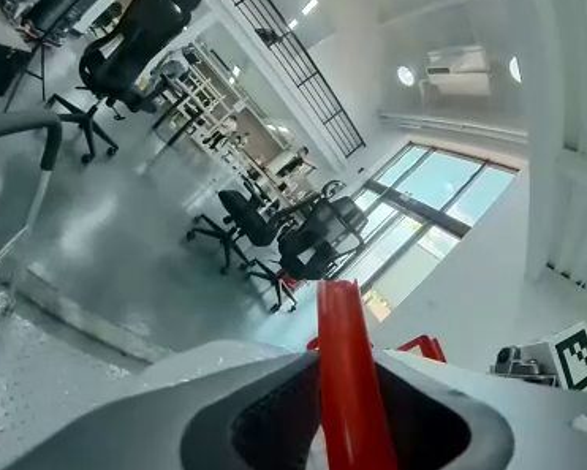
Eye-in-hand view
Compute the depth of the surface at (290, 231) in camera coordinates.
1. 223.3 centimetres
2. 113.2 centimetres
1. 223.3 centimetres
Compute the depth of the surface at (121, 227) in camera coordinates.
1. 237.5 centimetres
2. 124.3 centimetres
2. 124.3 centimetres
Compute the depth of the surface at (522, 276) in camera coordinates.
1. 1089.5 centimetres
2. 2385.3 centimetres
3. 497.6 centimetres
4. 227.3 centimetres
4. 227.3 centimetres
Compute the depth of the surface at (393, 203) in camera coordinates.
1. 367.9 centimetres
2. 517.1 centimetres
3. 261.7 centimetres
2. 517.1 centimetres
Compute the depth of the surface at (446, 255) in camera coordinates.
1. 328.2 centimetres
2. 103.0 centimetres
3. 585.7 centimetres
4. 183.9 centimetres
1. 328.2 centimetres
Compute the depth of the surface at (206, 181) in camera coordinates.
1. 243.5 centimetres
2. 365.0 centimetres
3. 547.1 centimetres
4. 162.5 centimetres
2. 365.0 centimetres
